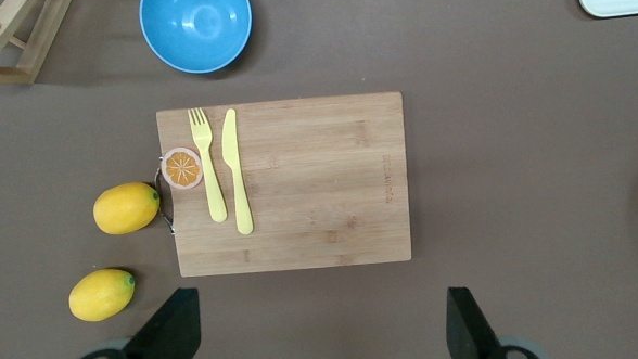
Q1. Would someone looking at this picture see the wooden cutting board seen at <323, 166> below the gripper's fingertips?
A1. No.

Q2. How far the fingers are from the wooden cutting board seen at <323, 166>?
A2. The gap is 16.1 in.

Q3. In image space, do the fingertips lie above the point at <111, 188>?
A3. No.

